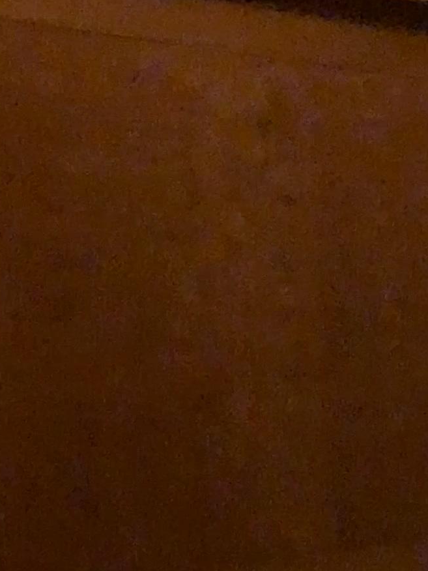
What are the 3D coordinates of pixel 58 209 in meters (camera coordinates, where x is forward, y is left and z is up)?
(2.06, 0.30, 0.15)

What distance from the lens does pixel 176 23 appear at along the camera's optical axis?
226 centimetres

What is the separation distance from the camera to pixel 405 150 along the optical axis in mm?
2630

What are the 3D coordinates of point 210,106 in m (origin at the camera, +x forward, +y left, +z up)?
(2.30, 0.01, 0.38)

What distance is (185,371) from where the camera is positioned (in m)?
2.20

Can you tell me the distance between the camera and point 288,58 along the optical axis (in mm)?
2435

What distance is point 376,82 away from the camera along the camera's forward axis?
2593mm

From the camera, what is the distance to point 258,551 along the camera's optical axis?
226cm

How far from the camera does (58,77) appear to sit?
209 centimetres

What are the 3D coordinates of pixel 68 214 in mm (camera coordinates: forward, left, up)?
(2074, 287, 139)

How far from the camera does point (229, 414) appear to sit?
7.38ft

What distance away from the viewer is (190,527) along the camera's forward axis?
216 cm
